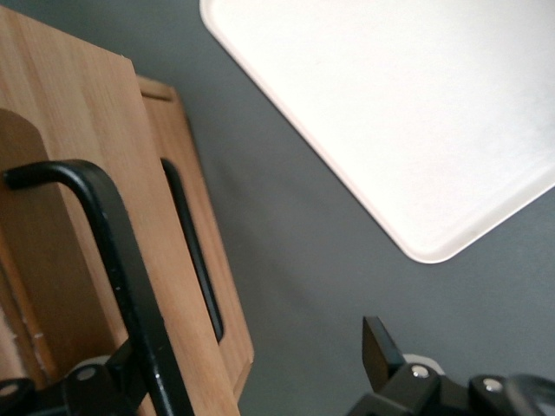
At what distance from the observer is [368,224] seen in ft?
1.24

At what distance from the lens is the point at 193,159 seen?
0.38m

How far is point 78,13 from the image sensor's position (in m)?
0.38

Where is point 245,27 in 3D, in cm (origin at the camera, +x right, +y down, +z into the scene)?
(-3.8, -19.3, 35.4)

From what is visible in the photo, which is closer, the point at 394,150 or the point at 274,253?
the point at 394,150

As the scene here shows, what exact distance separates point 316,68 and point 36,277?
0.31 metres

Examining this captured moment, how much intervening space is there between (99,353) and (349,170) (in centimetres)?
29.1

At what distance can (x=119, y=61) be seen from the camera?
0.640 ft

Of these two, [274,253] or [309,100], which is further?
[274,253]

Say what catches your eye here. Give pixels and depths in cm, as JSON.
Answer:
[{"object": "black bar handle", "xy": [113, 252], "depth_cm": 11.0}]

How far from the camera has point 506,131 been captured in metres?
0.34

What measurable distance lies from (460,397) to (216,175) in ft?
1.11

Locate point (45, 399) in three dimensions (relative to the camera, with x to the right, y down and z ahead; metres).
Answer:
(-0.068, 0.055, 0.095)

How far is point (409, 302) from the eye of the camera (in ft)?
1.27

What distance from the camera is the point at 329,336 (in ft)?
1.35

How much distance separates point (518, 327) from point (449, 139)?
227 millimetres

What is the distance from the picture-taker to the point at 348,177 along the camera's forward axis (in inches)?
14.50

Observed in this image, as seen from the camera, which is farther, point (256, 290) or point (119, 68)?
point (256, 290)
